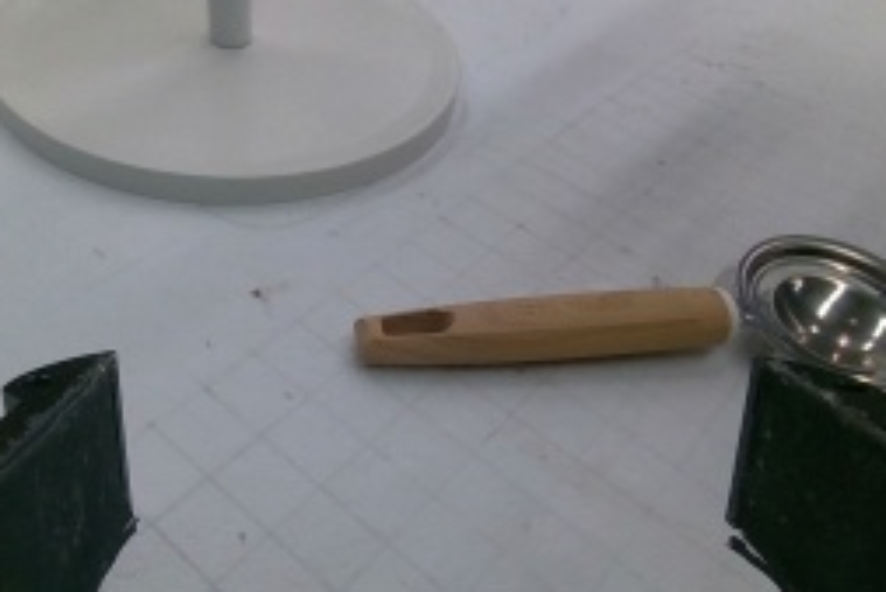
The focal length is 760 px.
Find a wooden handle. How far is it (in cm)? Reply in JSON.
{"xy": [572, 327], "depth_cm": 23.5}
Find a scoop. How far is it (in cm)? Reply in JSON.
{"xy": [831, 306], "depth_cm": 26.2}
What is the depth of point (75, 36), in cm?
33.0
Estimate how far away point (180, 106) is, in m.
0.302
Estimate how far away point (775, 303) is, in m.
0.261
